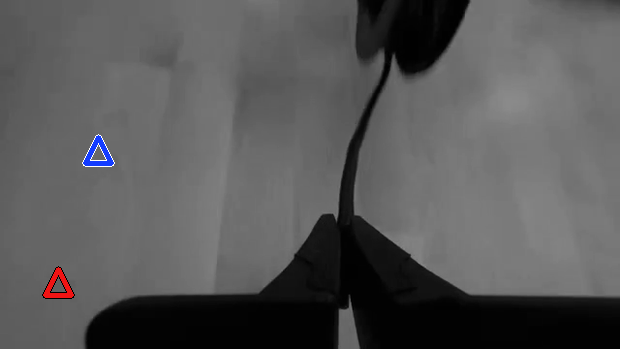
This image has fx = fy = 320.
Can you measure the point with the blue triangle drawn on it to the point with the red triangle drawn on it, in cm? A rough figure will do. about 7 cm
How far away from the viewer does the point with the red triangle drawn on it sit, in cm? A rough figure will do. about 16 cm
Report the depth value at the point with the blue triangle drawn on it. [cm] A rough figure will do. about 18 cm
